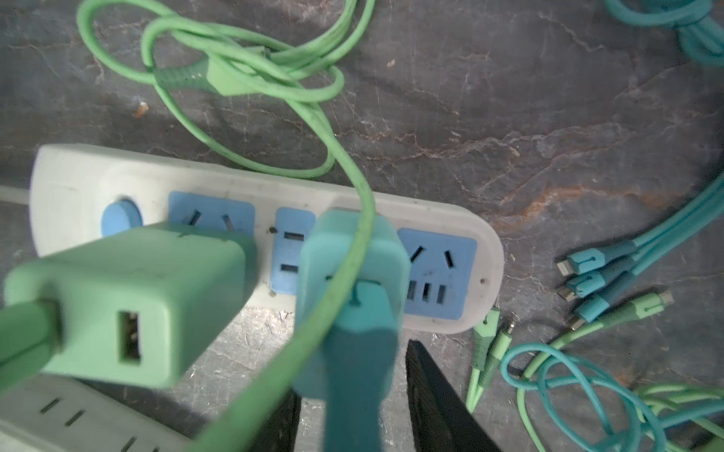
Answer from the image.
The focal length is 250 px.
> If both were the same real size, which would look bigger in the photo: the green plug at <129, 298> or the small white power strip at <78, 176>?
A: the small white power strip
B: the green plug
B
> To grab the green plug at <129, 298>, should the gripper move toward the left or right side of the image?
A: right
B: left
B
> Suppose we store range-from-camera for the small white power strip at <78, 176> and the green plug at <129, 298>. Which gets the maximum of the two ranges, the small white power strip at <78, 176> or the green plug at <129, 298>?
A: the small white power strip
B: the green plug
A
